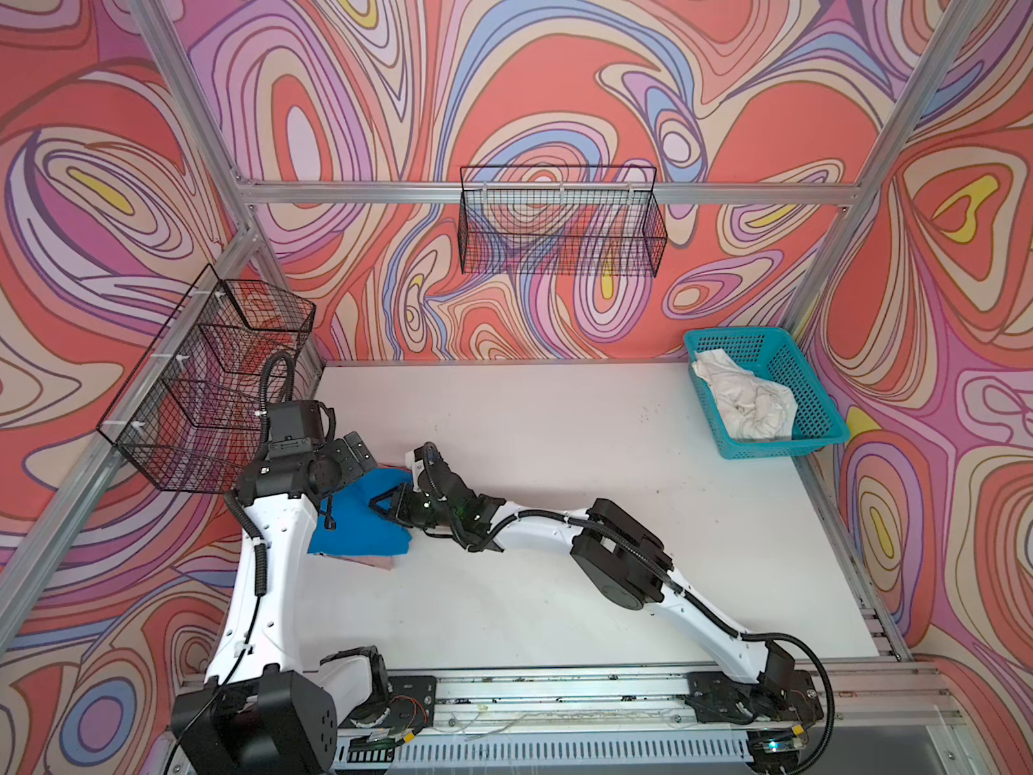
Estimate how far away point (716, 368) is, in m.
1.196
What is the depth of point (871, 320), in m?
0.901
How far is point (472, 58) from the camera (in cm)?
78.8
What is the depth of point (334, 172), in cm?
91.7
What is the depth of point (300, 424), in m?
0.582
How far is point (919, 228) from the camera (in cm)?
80.7
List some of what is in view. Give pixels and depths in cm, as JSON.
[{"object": "aluminium left diagonal frame bar", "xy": [78, 496], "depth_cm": 56.2}, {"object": "aluminium horizontal frame bar", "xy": [249, 193], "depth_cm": 90.4}, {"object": "aluminium corner frame post", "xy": [205, 113], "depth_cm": 80.6}, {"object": "aluminium right frame post", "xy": [919, 98], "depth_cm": 79.4}, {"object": "teal plastic basket", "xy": [772, 354], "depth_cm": 119.5}, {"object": "white crumpled t shirt", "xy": [753, 406], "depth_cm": 109.3}]
